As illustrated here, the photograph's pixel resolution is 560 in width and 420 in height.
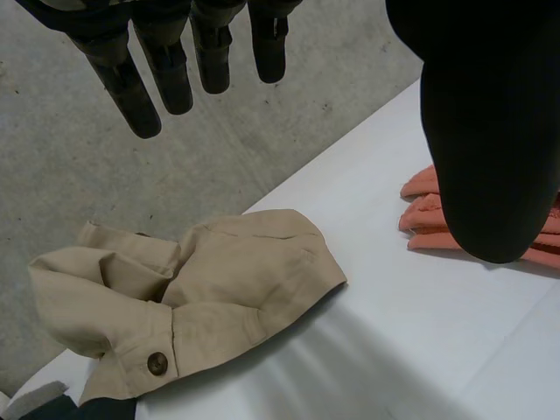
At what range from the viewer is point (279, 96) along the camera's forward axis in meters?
0.688

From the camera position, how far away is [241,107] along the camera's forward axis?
0.661 metres

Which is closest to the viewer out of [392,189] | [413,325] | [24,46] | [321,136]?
[413,325]

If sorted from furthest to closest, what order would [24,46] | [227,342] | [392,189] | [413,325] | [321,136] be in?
[321,136] > [24,46] > [392,189] > [227,342] > [413,325]

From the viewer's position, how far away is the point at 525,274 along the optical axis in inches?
8.65

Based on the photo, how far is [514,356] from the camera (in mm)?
182

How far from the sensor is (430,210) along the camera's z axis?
0.976 feet

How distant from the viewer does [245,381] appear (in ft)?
0.896

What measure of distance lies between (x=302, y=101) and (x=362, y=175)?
28.4 cm

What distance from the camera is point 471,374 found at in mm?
187

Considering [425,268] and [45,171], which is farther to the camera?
[45,171]

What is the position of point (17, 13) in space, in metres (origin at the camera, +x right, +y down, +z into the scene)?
(-0.393, -0.297, 0.510)

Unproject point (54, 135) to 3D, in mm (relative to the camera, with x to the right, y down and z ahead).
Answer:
(-364, -125, 548)

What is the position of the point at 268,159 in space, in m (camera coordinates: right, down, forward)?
(-0.026, -0.108, 0.698)

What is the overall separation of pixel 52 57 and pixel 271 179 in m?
0.419

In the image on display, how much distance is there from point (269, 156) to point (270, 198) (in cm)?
9.4

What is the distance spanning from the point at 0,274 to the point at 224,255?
0.416 m

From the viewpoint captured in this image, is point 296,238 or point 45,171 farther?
point 45,171

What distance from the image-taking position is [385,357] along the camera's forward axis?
0.740 feet

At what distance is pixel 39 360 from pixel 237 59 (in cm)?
63.8

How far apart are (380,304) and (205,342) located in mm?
146

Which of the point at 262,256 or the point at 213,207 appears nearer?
the point at 262,256

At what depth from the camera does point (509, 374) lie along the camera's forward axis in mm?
177
